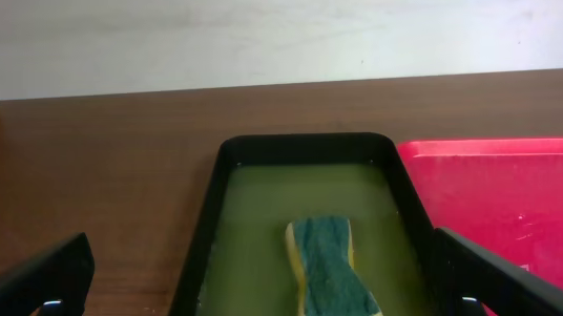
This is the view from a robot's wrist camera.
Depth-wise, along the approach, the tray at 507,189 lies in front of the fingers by 212 mm.
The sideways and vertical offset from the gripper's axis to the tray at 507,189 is 251 mm to the right and 136 mm down.
